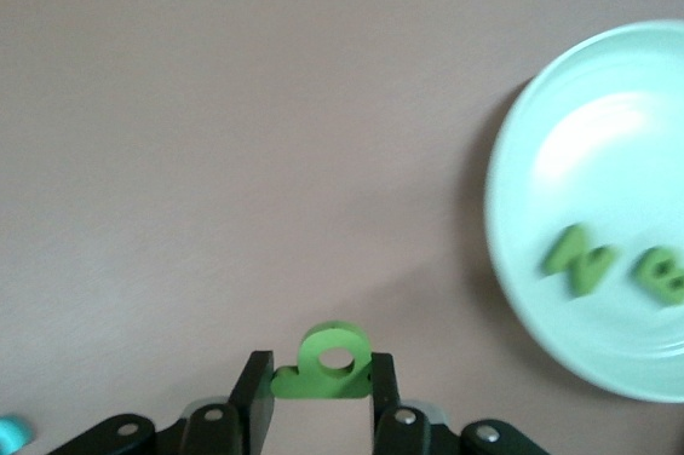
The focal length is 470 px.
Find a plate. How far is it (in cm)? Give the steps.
Location: (614, 144)
Edge pixels: (608, 32), (608, 389)
Size in pixels = 389 − 32 = 357 px
True size ≈ 18.4 cm
Depth = focal length × true size / size in pixels = 470 × 18.4 / 357 = 24.2 cm
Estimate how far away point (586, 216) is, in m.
0.26
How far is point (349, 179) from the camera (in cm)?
25.8
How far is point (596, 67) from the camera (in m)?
0.26
